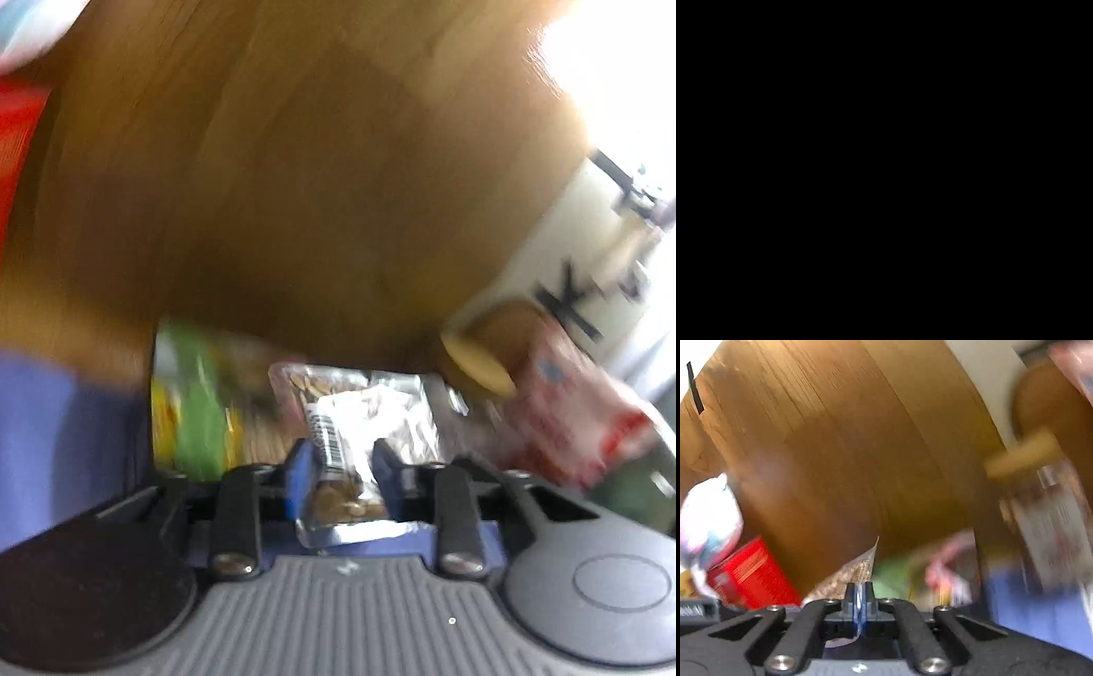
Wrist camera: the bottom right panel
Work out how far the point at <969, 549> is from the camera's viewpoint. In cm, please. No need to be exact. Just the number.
28
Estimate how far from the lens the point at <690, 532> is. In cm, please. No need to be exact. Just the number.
31
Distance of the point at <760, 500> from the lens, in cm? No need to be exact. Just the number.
39
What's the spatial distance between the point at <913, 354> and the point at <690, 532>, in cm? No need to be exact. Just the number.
38
